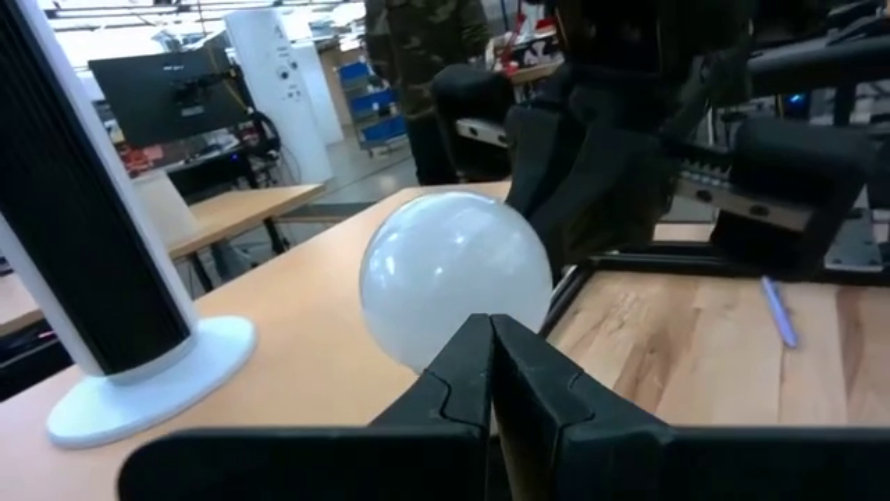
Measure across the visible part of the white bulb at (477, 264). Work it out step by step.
Actual size: about 5.9 cm
Endpoints: (362, 305), (540, 242)
Apparent size = sqrt((540 - 362)^2 + (305 - 242)^2) = 189 px
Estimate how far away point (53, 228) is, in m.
0.56
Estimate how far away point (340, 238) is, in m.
1.14
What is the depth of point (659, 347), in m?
0.50
